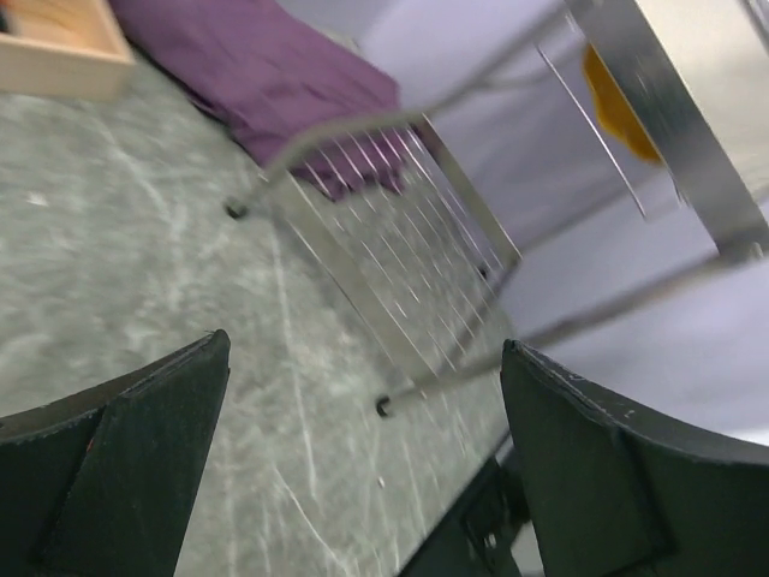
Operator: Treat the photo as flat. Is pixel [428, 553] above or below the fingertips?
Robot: below
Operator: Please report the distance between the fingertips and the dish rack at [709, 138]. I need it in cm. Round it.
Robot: 27
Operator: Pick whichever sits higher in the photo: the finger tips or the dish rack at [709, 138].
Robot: the dish rack at [709, 138]
